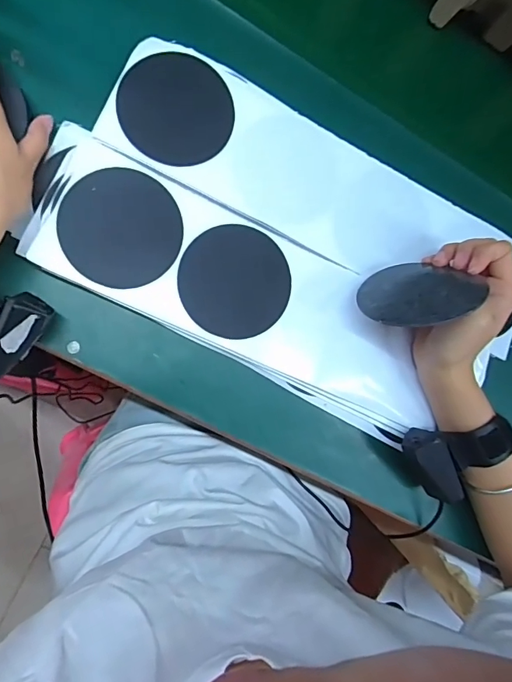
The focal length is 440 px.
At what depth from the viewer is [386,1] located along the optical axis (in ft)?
1.586

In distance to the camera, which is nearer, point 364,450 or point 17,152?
point 17,152

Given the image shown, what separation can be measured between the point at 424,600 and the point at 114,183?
0.949m

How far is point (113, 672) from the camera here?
0.734ft

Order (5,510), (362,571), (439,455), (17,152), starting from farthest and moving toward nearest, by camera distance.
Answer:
(5,510) > (362,571) > (439,455) > (17,152)

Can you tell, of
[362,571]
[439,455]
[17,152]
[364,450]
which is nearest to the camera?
[17,152]

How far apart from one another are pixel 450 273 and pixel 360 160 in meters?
0.133

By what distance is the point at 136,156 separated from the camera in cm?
36.2

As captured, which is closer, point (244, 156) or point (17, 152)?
point (17, 152)

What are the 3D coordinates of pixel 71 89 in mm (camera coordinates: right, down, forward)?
(-157, -214, 378)

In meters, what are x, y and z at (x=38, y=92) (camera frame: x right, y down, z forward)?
(-0.182, -0.207, 0.370)

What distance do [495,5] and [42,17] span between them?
1.465 feet

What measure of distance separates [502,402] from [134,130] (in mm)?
491

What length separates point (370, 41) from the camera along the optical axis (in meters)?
0.515

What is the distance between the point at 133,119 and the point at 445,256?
281 millimetres

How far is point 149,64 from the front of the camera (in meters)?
0.366

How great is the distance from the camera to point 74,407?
3.279 feet

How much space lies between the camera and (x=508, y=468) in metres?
0.380

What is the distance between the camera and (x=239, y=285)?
377mm

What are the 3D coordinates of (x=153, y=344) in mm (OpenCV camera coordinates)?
(-89, 3, 384)

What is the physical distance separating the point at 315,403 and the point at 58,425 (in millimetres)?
775

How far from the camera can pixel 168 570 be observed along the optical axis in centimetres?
30.6
